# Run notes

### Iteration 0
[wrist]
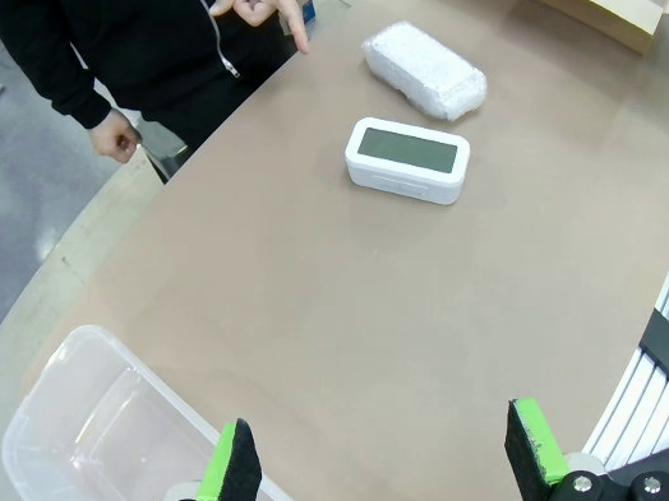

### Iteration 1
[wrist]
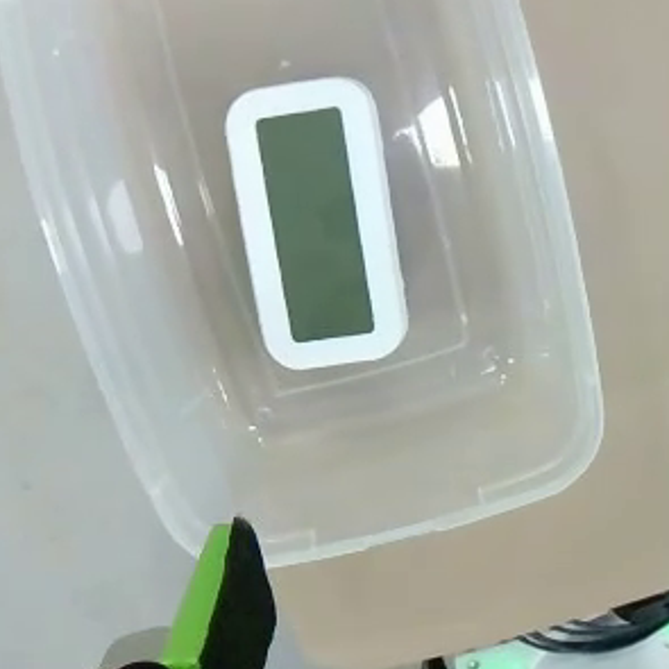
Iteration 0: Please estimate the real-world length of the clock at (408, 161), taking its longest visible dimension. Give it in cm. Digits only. 13.6
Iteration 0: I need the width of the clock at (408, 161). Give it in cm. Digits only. 8.5
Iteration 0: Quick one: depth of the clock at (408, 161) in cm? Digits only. 49.5
